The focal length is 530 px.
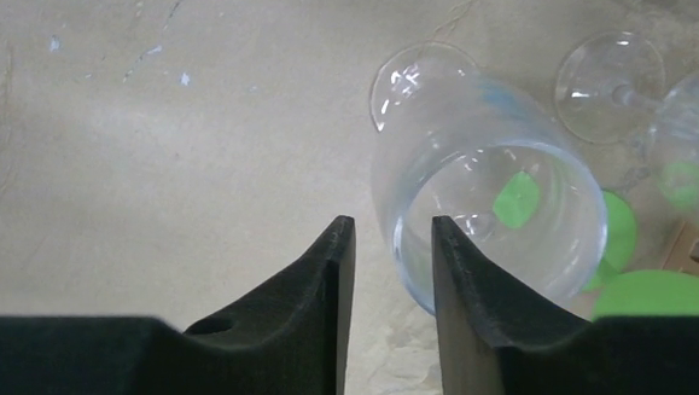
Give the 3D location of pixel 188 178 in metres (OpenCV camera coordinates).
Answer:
(-0.096, -0.012, 0.324)

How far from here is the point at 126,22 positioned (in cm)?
29.1

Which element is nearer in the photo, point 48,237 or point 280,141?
point 280,141

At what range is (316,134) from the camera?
31.2cm

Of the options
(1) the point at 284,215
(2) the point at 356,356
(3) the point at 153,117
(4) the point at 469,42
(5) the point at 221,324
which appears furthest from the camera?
(2) the point at 356,356

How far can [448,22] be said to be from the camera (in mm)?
285

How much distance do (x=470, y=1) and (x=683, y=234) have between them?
20.5 centimetres

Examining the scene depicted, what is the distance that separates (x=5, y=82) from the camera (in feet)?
1.004

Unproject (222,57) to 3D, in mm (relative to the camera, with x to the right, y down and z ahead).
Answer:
(-70, -78, 297)

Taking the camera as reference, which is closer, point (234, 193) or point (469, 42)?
point (469, 42)

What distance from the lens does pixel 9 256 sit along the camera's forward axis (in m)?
0.347

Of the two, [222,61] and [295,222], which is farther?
[295,222]

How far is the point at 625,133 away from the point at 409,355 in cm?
20.6

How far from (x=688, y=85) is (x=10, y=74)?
341 mm

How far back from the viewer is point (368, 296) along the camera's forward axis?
0.353 meters

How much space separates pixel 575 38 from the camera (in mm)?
285

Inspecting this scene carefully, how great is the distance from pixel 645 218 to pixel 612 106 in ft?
0.264

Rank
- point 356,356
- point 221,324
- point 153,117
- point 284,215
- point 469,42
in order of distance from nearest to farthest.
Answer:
point 221,324 → point 469,42 → point 153,117 → point 284,215 → point 356,356

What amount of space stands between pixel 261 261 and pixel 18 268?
0.152m

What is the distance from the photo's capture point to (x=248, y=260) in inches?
13.57

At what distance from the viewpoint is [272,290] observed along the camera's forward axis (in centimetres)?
9.4

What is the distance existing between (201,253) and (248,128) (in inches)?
3.49

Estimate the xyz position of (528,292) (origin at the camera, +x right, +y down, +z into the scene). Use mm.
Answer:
(31, 16, 88)
